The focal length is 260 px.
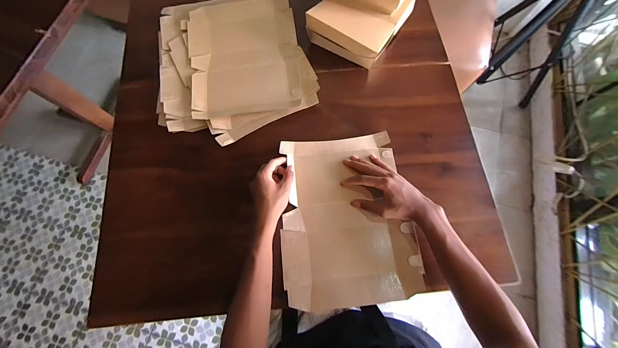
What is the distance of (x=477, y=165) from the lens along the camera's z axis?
1.841 feet

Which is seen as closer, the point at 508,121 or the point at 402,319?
the point at 402,319

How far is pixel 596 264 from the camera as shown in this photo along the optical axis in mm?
1027

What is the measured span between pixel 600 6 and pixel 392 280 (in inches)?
72.08

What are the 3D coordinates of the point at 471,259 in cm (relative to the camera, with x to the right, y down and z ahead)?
(26.3, 13.8, 42.2)

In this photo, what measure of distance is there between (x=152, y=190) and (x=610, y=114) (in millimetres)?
1866

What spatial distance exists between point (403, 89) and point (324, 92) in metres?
0.217

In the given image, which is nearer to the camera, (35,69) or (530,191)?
(35,69)

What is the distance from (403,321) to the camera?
50.8 cm

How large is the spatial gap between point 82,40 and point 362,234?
1775 mm

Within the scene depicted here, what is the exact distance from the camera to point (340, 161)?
1.811ft

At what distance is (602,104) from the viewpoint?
123.4 cm

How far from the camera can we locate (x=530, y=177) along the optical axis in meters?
1.321

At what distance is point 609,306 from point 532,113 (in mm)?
963

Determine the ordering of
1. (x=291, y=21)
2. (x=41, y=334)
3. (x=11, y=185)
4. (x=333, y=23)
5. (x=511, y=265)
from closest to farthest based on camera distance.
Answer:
1. (x=511, y=265)
2. (x=333, y=23)
3. (x=291, y=21)
4. (x=41, y=334)
5. (x=11, y=185)

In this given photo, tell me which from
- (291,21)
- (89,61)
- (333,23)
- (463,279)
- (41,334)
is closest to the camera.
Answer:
(463,279)

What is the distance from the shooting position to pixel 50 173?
4.278ft

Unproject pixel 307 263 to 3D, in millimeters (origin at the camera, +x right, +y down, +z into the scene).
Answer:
(-3, 168, 492)

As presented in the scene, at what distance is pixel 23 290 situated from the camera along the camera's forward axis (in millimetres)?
1159

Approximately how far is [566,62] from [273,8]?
1.576 m

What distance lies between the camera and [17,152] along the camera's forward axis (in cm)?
130.6

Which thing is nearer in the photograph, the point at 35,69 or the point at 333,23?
the point at 333,23

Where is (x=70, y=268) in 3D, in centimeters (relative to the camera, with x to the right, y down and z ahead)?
(-109.5, 43.5, 119.8)
